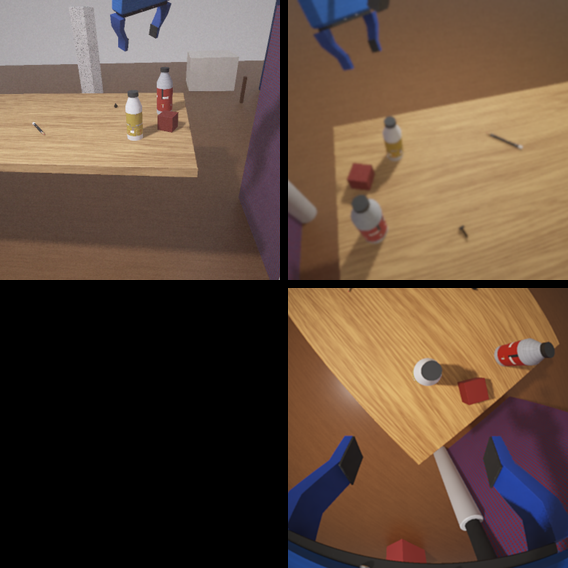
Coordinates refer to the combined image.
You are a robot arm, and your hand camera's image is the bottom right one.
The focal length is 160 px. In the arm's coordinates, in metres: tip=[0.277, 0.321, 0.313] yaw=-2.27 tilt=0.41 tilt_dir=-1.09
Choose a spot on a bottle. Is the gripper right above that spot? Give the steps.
Bottle: at (427, 371)
Going straight down, the gripper lands at: (410, 399)
Offset right in the image ≈ 0.021 m
Offset up in the image ≈ 0.057 m
Image right, in the arm's axes = (cos(yaw), sin(yaw)) = (cos(-2.27), sin(-2.27)) = (-0.644, -0.765)
Image up, in the arm's axes = (-sin(yaw), cos(yaw)) = (0.765, -0.644)
Move = offset right * image right + offset up * image up = 0.021 * (-0.644, -0.765) + 0.057 * (0.765, -0.644) = (0.030, -0.053) m
Goal = tip + move = (0.277, 0.321) + (0.030, -0.053) = (0.307, 0.268) m
Length of the move = sqrt(0.030^2 + (-0.053)^2) = 0.061 m
Lined up (within 0.02 m)? 0.061 >= 0.02, so no
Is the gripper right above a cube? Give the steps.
Cube: at (473, 390)
Going straight down, the gripper lands at: (410, 399)
Offset right in the image ≈ 0.130 m
Offset up in the image ≈ 0.023 m
Image right, in the arm's axes = (cos(yaw), sin(yaw)) = (cos(-2.27), sin(-2.27)) = (-0.644, -0.765)
Image up, in the arm's axes = (-sin(yaw), cos(yaw)) = (0.765, -0.644)
Move = offset right * image right + offset up * image up = 0.130 * (-0.644, -0.765) + 0.023 * (0.765, -0.644) = (-0.066, -0.114) m
Goal = tip + move = (0.277, 0.321) + (-0.066, -0.114) = (0.211, 0.207) m
Length of the move = sqrt((-0.066)^2 + (-0.114)^2) = 0.132 m
Lined up (within 0.02 m)? 0.132 >= 0.02, so no
